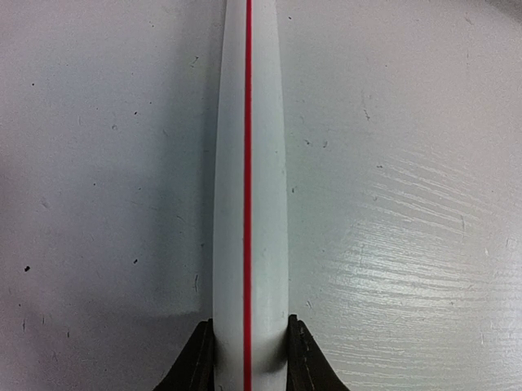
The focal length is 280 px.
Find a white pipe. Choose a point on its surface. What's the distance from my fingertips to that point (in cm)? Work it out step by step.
Where the fingertips would meet: at (255, 330), depth ≈ 9.4 cm
White pipe: at (269, 289), depth ≈ 9.8 cm
Ahead = object depth - fingertip depth = 9.8 - 9.4 = 0.4 cm
Right of the fingertips ≈ 0.5 cm
Down from the fingertips ≈ -1.5 cm
Total distance = sqrt(ahead^2 + right^2 + down^2) = sqrt(0.4^2 + 0.5^2 + (-1.5)^2) = 1.6 cm
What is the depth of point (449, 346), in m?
0.09
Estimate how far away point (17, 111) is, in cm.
13.4
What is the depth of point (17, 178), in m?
0.12
